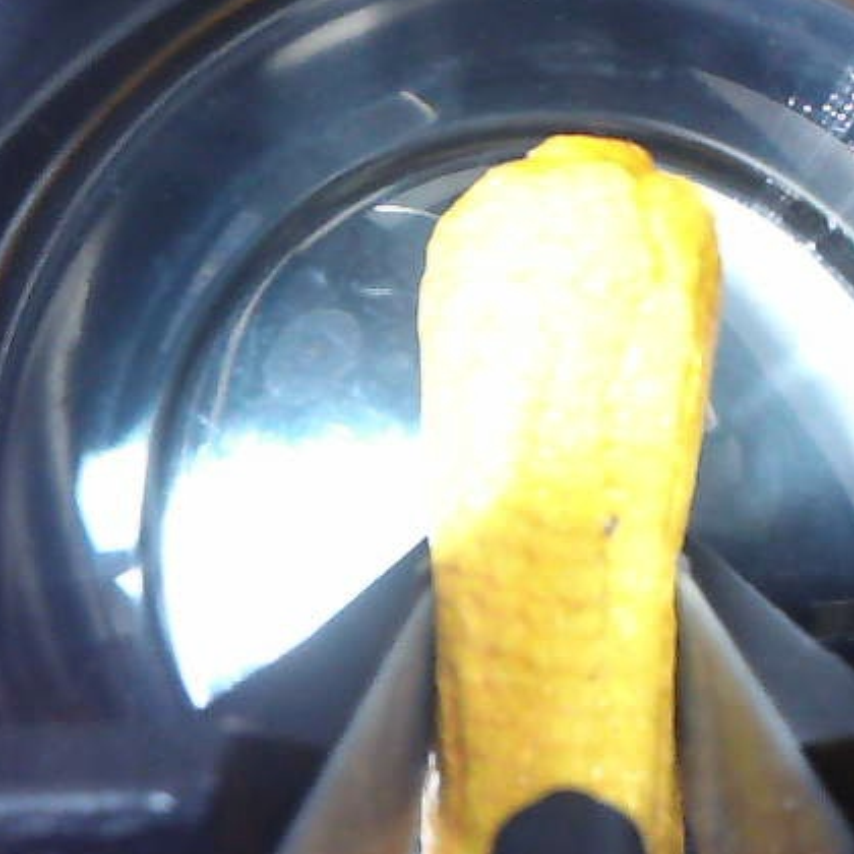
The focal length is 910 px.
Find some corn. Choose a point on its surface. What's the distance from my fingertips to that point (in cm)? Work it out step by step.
Where the fingertips would meet: pixel (554, 554), depth ~ 13.4 cm
Corn: pixel (570, 482), depth ~ 10.7 cm
Ahead = object depth - fingertip depth = 10.7 - 13.4 = -2.7 cm
Right of the fingertips ~ 0.2 cm
Down from the fingertips ~ -1.4 cm
Total distance = sqrt(ahead**2 + right**2 + down**2) = sqrt((-2.7)**2 + 0.2**2 + (-1.4)**2) = 3.0 cm
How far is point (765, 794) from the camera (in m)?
0.082
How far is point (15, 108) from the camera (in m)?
0.113
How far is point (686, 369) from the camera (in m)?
0.111
